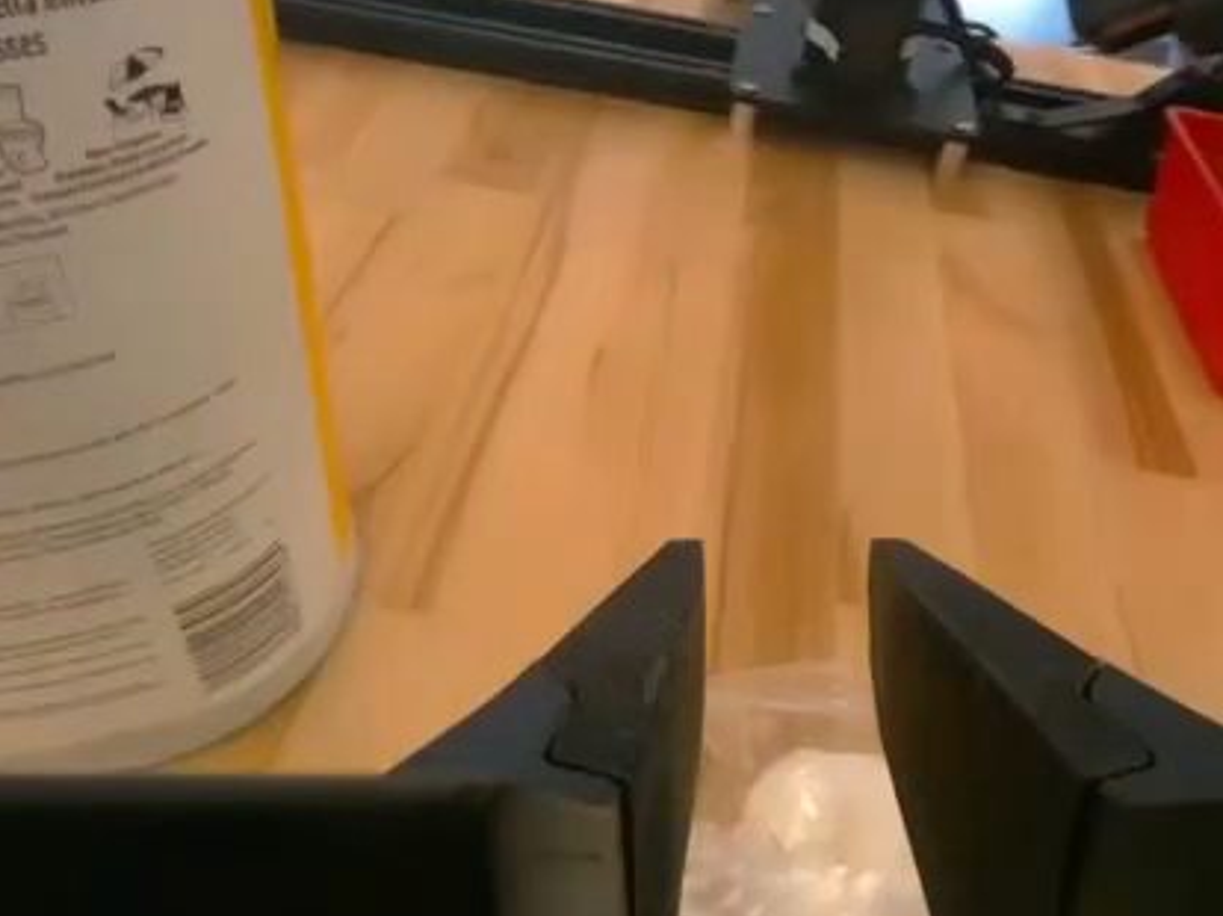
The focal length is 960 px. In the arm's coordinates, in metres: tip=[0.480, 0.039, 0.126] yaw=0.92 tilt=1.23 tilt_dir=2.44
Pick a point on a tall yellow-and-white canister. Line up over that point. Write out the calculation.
Tall yellow-and-white canister: at (45, 291)
Going straight down, the gripper lands: below the image
Gap right in the image ≈ -0.105 m
Gap up in the image ≈ 0.044 m
Image right, in the arm's axes = (cos(yaw), sin(yaw)) = (cos(0.92), sin(0.92)) = (0.606, 0.796)
Image up, in the arm's axes = (-sin(yaw), cos(yaw)) = (-0.796, 0.606)
Move = gap right · image right + gap up · image up = -0.105 · (0.606, 0.796) + 0.044 · (-0.796, 0.606) = (-0.099, -0.057) m
New position = tip + move = (0.480, 0.039) + (-0.099, -0.057) = (0.381, -0.018) m
Length of the move = √((-0.099)² + (-0.057)²) = 0.114 m
Lined up before the move (within 0.02 m)? 0.114 ≥ 0.02, so no
